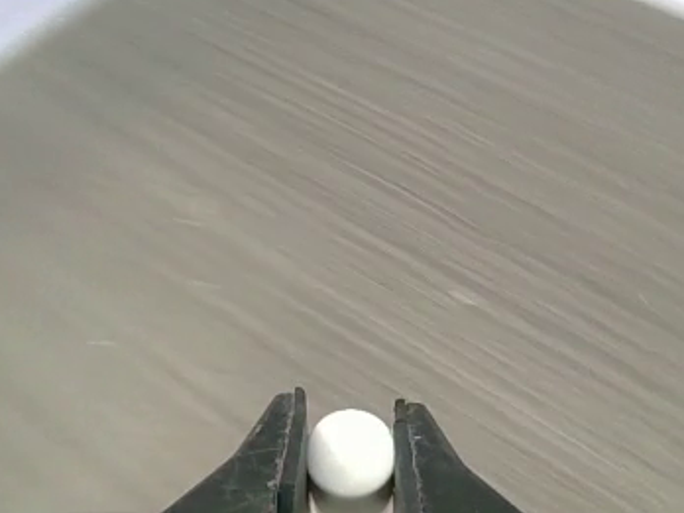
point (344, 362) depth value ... 44cm
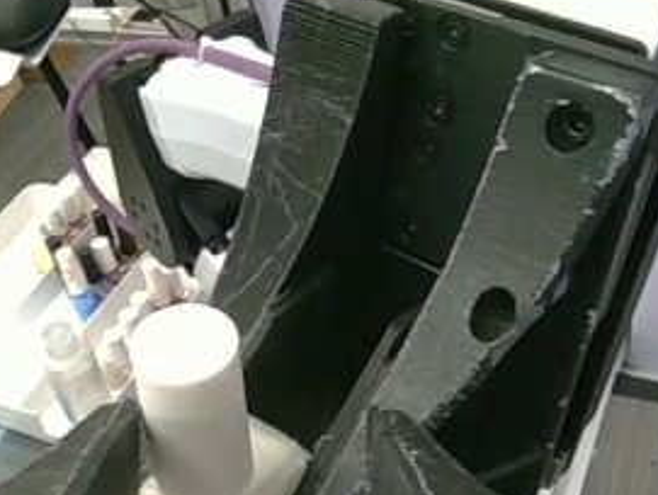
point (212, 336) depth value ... 13cm
